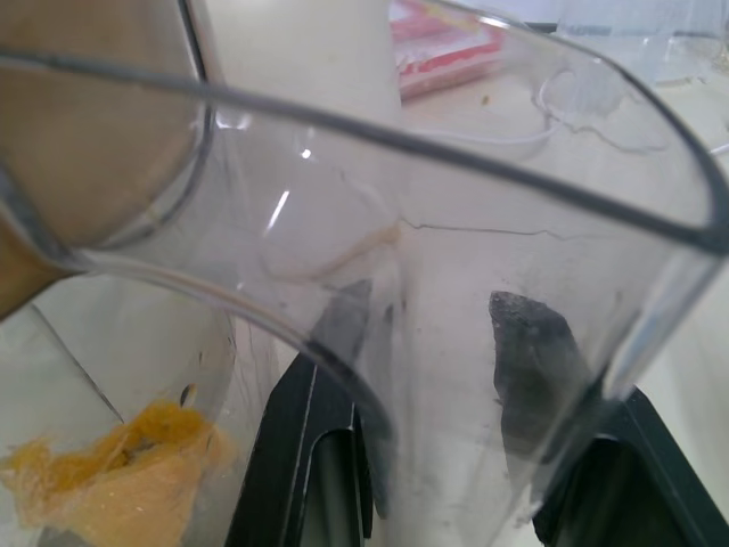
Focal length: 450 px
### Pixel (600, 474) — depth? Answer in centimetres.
6.5 centimetres

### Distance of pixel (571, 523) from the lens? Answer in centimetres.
7.0 centimetres

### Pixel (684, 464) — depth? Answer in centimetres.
6.2 centimetres

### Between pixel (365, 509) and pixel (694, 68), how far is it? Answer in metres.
0.503 metres

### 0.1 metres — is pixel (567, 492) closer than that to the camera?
yes

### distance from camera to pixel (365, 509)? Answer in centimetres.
7.1 centimetres

